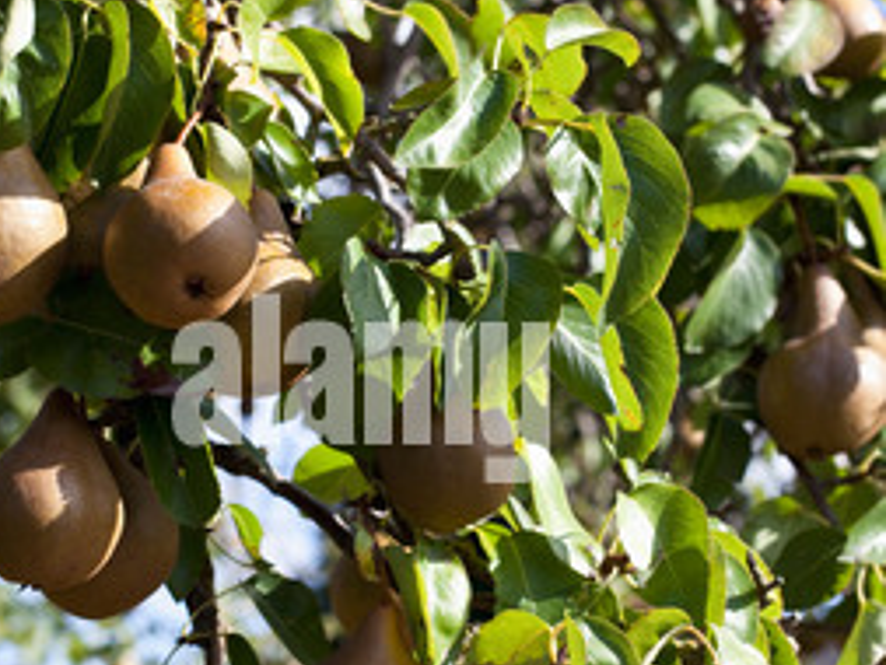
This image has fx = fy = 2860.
Operator: Tell me the distance from the viewpoint to the green leaf @ <649, 215>. Use centimetres. Number only.
Robot: 113.4
Operator: So how far away from us is the surface at <492, 40> in this picture? Use centimetres. Number only.
Robot: 115.7
Operator: What distance is there between the surface at <492, 40> and the green leaf @ <649, 215>? Use centimetres. Number only.
Robot: 9.8
Operator: Please tell me the depth of the surface at <204, 148> as seen from the camera. Use centimetres. Number only.
Robot: 110.2
Operator: So how far is the surface at <467, 159> from the surface at <204, 148>? Use centimetres. Number only.
Robot: 10.2
